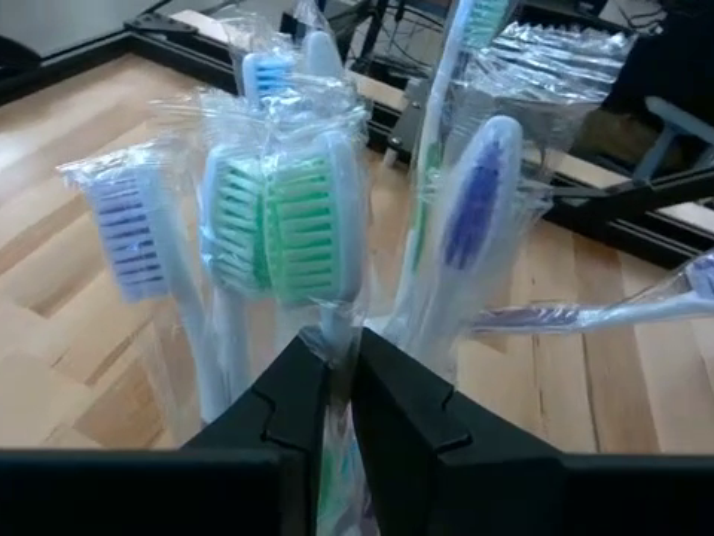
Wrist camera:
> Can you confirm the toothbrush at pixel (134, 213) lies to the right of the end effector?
nope
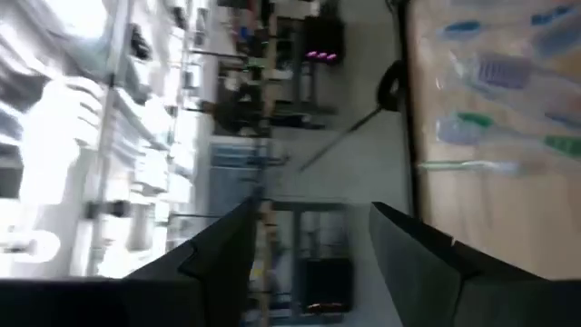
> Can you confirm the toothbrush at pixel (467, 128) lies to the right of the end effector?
yep
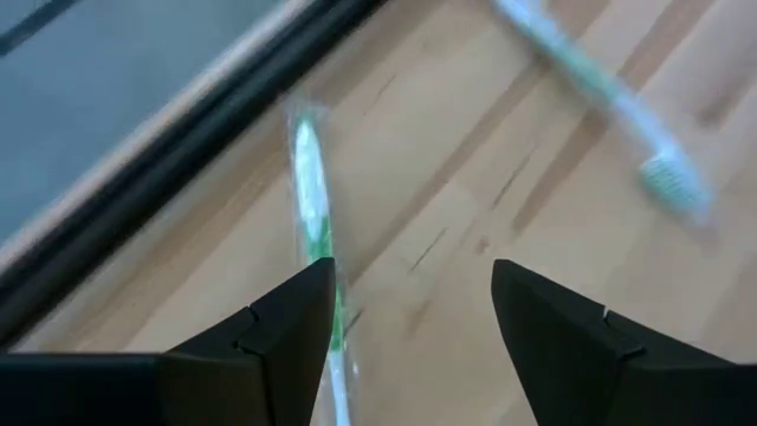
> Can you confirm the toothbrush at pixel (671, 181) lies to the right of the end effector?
yep
